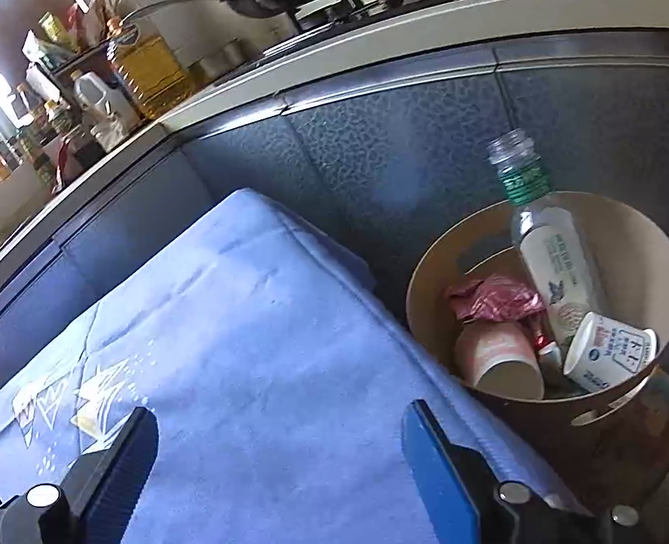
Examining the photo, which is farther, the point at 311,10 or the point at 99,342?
the point at 311,10

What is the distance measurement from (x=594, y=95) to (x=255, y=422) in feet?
1.492

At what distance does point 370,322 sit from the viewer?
0.244m

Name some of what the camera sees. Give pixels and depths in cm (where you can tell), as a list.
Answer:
- plastic bottle [556, 263]: 29.6 cm
- round brown bin [643, 249]
- pink wrapper [492, 298]: 32.0 cm

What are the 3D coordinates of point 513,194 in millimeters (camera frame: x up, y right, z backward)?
(63, 145, -312)

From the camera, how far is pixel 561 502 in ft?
0.441

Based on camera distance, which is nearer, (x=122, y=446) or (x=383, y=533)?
(x=122, y=446)

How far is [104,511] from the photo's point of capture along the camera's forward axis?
68 millimetres

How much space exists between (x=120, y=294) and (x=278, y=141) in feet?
1.357

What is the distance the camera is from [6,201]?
0.995 m

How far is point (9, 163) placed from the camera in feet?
3.369

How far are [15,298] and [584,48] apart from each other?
1.009 meters

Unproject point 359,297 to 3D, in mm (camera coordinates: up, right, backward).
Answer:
(-16, 16, -269)

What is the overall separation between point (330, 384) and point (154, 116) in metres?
1.108

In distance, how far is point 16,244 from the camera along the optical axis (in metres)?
0.675

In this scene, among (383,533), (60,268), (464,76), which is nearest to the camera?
(383,533)

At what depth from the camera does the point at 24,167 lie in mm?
1035

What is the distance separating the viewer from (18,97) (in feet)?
3.398
